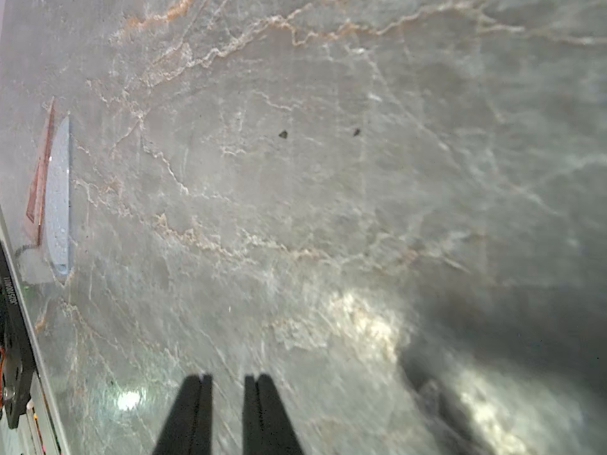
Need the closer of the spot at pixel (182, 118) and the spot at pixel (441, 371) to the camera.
spot at pixel (441, 371)
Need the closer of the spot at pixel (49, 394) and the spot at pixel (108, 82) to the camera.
spot at pixel (108, 82)
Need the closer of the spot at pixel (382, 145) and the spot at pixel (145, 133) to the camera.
spot at pixel (382, 145)
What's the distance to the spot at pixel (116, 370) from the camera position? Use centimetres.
22.4
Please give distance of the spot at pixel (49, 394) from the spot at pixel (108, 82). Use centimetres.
21.9
